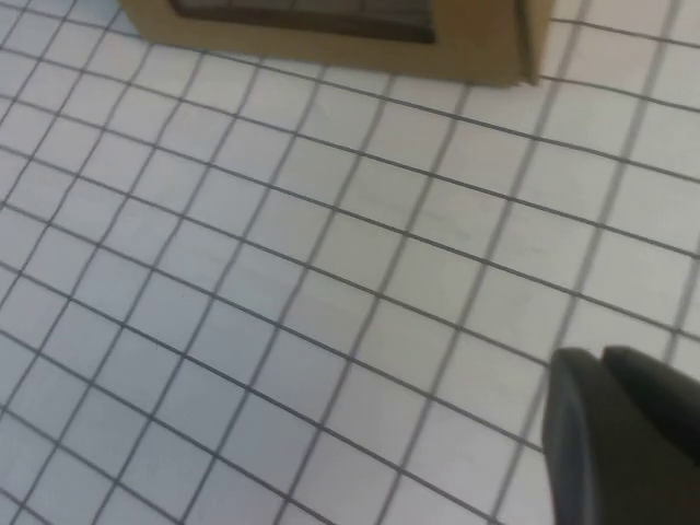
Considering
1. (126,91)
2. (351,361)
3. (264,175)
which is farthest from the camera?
(126,91)

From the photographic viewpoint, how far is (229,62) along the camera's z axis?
18.62 inches

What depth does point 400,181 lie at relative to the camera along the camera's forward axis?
40.0 cm

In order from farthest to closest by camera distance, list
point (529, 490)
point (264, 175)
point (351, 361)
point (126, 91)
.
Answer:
point (126, 91) > point (264, 175) > point (351, 361) > point (529, 490)

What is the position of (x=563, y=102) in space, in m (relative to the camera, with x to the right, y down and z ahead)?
(0.129, -0.097, 0.386)

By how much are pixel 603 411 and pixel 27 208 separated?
18.90 inches

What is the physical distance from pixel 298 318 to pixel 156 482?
12.2 centimetres

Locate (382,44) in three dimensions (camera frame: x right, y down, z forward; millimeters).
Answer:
(25, -135, 397)

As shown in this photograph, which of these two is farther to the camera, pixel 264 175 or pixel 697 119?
pixel 264 175

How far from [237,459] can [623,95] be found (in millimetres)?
298

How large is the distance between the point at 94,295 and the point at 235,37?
0.645 feet

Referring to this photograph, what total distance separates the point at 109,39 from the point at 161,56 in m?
0.056

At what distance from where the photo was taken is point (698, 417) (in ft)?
0.279

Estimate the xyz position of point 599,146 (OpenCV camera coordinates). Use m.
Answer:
(0.144, -0.069, 0.370)

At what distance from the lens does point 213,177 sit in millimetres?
443

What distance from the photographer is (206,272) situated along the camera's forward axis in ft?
1.374

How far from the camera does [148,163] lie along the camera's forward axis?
46.5 centimetres

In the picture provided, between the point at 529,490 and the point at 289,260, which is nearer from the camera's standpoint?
the point at 529,490

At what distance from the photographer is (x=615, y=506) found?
0.198 feet

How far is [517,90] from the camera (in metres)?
0.397

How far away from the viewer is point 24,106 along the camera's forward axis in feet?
1.726

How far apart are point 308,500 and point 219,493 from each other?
0.052 m
